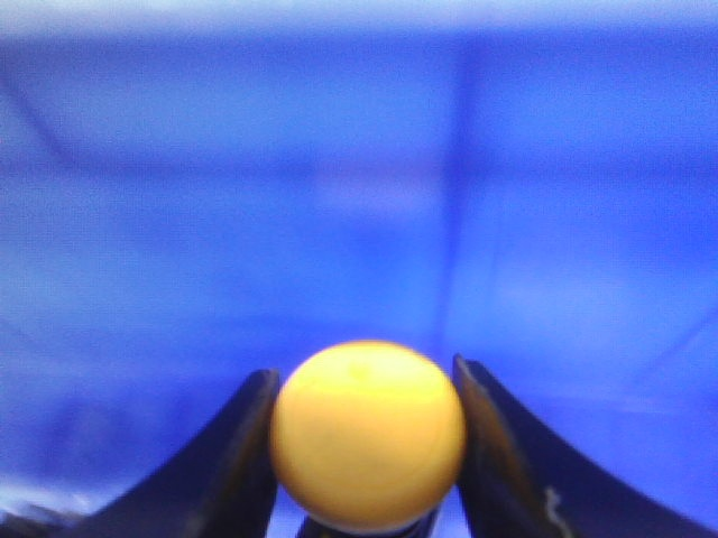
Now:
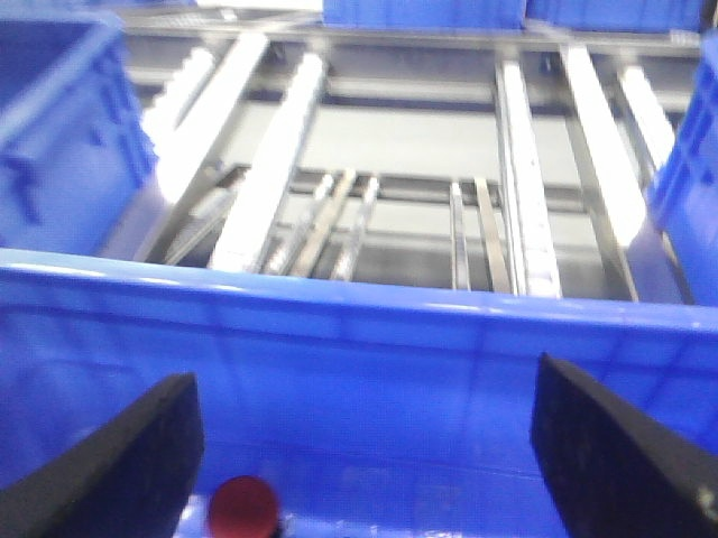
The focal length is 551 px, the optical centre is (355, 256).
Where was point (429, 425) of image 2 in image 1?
[373, 317]
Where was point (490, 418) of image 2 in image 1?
[504, 299]
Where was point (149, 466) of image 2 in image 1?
on the gripper
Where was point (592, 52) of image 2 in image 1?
out of view
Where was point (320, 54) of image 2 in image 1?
out of view
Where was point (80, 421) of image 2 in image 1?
out of view
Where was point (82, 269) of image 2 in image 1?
out of view
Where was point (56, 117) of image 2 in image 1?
out of view
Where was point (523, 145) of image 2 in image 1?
out of view
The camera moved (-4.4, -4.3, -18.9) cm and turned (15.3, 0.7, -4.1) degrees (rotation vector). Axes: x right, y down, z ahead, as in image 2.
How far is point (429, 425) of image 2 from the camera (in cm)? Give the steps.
In image 1: (373, 317)
Lens distortion: small
Corrected for the turn = (373, 317) rotated by (-15.3, -0.7, 4.1) degrees = (357, 475)
Disparity in x = 357 - 429 = -72 px
Pixels from centre = 357 - 355 = 2 px
Depth = (focal length * move right - pixels from centre * move ahead) / disparity = (551 * (-4.4) - 2 * (-18.9)) / (-72) = (-2424.4 - (-37.8)) / (-72) = -2386.6 / (-72) = 33.1 cm
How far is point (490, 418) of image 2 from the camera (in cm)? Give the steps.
In image 1: (504, 299)
Lens distortion: small
Corrected for the turn = (504, 299) rotated by (-15.3, -0.7, 4.1) degrees = (497, 465)
Disparity in y = 465 - 418 = 47 px
Pixels from centre = 465 - 256 = 209 px
Depth = (focal length * move down - pixels from centre * move ahead) / disparity = (551 * (-4.3) - 209 * (-18.9)) / 47 = (-2369.3 - (-3950.1)) / 47 = 1580.8 / 47 = 33.6 cm
